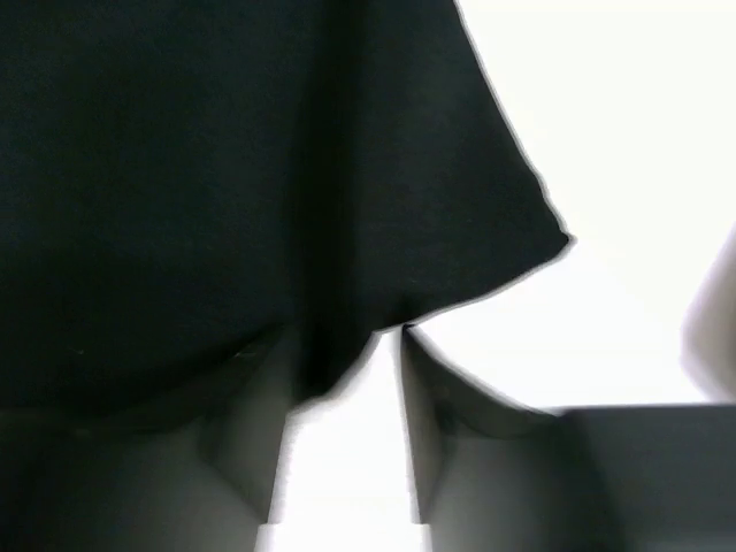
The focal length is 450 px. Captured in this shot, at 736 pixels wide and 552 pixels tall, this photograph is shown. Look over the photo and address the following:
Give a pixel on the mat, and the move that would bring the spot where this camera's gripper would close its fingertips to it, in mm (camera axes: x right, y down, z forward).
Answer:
(231,161), offset (-38, -54, -9)

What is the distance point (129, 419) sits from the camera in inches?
2.81

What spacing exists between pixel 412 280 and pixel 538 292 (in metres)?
0.067

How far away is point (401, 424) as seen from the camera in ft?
0.572

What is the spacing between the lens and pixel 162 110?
0.134m

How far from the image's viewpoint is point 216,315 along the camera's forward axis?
5.55 inches

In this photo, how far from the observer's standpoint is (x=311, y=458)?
163 mm

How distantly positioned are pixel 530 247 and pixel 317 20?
117 millimetres

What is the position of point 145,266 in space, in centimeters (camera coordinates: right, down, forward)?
(-6.8, -0.5, 13.4)

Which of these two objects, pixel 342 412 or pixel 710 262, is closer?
pixel 342 412

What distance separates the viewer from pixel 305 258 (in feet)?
0.490

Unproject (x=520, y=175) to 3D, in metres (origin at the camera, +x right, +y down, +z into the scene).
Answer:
(0.060, -0.043, 0.180)

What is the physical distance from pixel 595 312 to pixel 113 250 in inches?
7.73

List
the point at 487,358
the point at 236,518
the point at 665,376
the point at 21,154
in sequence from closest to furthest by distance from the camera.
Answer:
the point at 236,518 < the point at 21,154 < the point at 487,358 < the point at 665,376

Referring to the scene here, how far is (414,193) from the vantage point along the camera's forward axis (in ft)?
0.528

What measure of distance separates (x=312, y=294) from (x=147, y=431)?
0.094 m

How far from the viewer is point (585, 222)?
0.202m

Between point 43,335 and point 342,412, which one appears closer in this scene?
point 43,335
